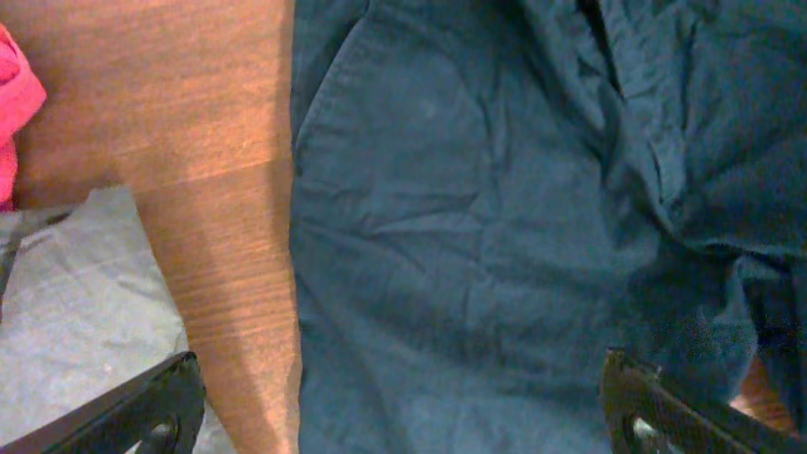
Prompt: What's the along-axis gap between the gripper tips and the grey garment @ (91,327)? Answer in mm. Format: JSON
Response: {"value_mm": 102}

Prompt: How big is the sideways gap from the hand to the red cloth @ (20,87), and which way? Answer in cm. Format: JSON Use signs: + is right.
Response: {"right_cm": -22.4}

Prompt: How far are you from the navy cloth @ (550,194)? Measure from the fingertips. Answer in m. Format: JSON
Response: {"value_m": 0.210}

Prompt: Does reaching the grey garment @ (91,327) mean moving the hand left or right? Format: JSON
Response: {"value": "left"}

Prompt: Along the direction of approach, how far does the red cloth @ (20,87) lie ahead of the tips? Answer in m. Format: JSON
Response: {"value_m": 0.178}

